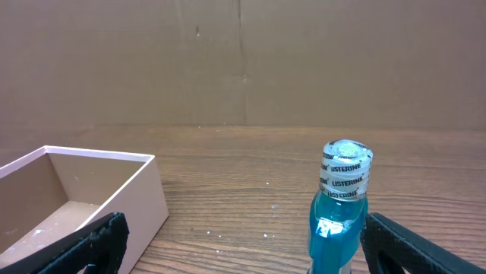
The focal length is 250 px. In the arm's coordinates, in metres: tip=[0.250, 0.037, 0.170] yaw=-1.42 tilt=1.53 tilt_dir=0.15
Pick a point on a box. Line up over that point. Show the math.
Box: at (68, 185)
Spot straight below the gripper: below the image
Gap right in the image ≈ -0.283 m
Gap up in the image ≈ 0.239 m
Image right, in the arm's axes = (cos(yaw), sin(yaw)) = (cos(-1.42), sin(-1.42)) = (0.150, -0.989)
Image up, in the arm's axes = (-sin(yaw), cos(yaw)) = (0.989, 0.150)
Move = gap right × image right + gap up × image up = -0.283 × (0.150, -0.989) + 0.239 × (0.989, 0.150) = (0.194, 0.316) m
Goal = tip + move = (0.250, 0.037) + (0.194, 0.316) = (0.444, 0.353) m
Length of the move = √(0.194² + 0.316²) = 0.371 m
Lined up to begin with (within 0.02 m)? 0.371 ≥ 0.02, so no
